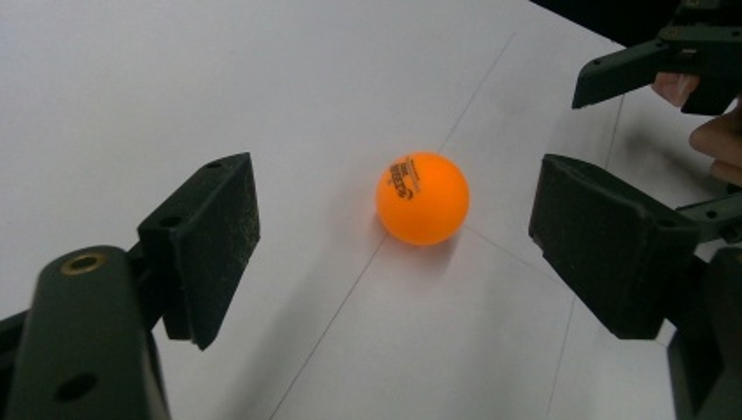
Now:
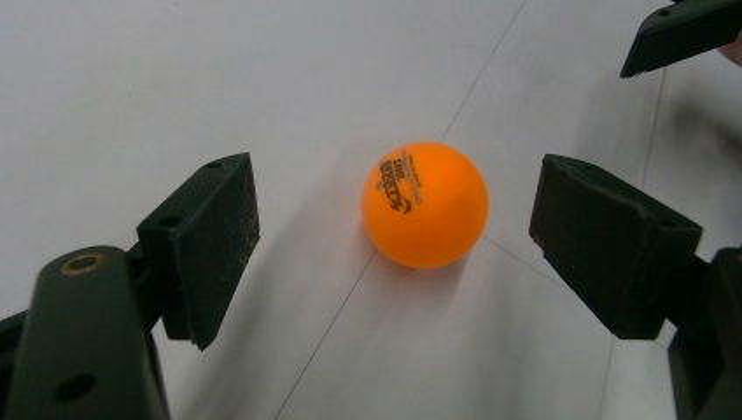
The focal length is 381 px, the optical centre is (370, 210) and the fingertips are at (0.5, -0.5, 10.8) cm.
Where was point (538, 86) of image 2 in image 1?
[514, 116]
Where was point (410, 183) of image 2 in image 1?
[412, 178]
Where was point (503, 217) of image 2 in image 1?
[485, 214]
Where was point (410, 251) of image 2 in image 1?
[412, 228]
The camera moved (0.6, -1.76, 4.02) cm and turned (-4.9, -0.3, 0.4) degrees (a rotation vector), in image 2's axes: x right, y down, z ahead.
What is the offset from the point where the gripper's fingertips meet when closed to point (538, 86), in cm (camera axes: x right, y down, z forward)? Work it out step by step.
Same point in image 1: (514, 116)
Lens distortion: small
With the camera's turn undone = (514, 116) rotated by (4.9, 0.3, -0.4) degrees = (519, 79)
Parallax in x = 519 - 538 = -19 px
Pixels from centre = 519 - 370 = 149 px
Depth = (focal length * move right - pixels from centre * move ahead) / parallax = (381 * 0.6 - 149 * 4.02) / (-19) = (228.6 - 598.98) / (-19) = -370.38 / (-19) = 19.5 cm
Right of the camera = (x - centre x) * depth / focal length = (538 - 370) * 19.5 / 381 = 8.6 cm
Down from the camera = (y - centre y) * depth / focal length = (86 - 210) * 19.5 / 381 = -6.3 cm
Offset = (right, down, depth) - fingertips = (8.6, -6.3, 19.5) - (0.5, -0.5, 10.8) = (8.1, -5.8, 8.7) cm
Would the fingertips close on that exact spot? no
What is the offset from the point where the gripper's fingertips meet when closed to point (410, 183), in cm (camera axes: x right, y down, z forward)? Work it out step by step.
Same point in image 1: (412, 178)
Lens distortion: small
With the camera's turn undone = (412, 178) rotated by (4.9, 0.3, -0.4) degrees = (414, 145)
Parallax in y = 145 - 183 = -38 px
Pixels from centre = 145 - 210 = -65 px
Depth = (focal length * move down - pixels from centre * move ahead) / parallax = (381 * (-1.76) - (-65) * 4.02) / (-38) = (-670.56 - (-261.3)) / (-38) = -409.26 / (-38) = 10.8 cm
Right of the camera = (x - centre x) * depth / focal length = (410 - 370) * 10.8 / 381 = 1.1 cm
Down from the camera = (y - centre y) * depth / focal length = (183 - 210) * 10.8 / 381 = -0.8 cm
Offset = (right, down, depth) - fingertips = (1.1, -0.8, 10.8) - (0.5, -0.5, 10.8) = (0.6, -0.3, 0.0) cm
Would the fingertips close on that exact spot? yes
